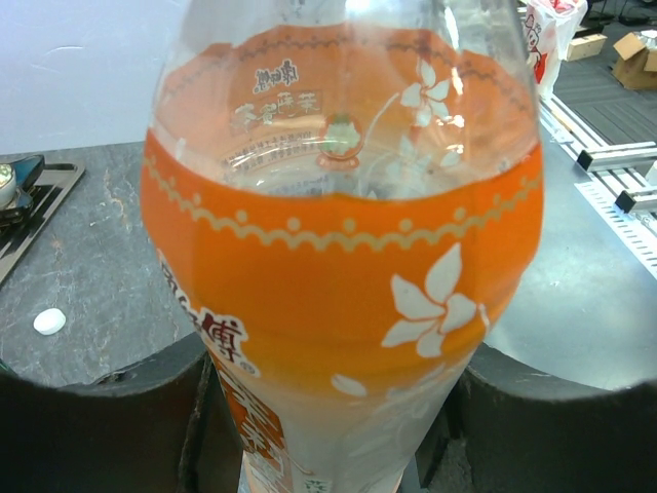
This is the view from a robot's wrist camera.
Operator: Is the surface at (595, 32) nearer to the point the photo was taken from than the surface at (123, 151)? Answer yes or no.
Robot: No.
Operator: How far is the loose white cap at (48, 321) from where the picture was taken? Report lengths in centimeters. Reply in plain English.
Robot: About 50.7 cm from the camera.
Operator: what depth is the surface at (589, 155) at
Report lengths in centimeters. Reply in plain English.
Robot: Roughly 68.5 cm.
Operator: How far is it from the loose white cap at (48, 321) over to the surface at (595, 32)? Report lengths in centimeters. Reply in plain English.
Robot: approx 385.8 cm
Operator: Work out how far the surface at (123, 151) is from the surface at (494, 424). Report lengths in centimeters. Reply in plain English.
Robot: Around 85.4 cm, point to point.
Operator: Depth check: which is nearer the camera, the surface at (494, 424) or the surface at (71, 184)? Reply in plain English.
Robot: That's the surface at (494, 424).
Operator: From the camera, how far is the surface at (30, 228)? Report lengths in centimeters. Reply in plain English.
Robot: I'd say 62.5 cm.
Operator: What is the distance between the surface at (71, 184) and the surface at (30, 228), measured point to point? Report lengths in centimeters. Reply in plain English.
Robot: That's roughly 11.1 cm.
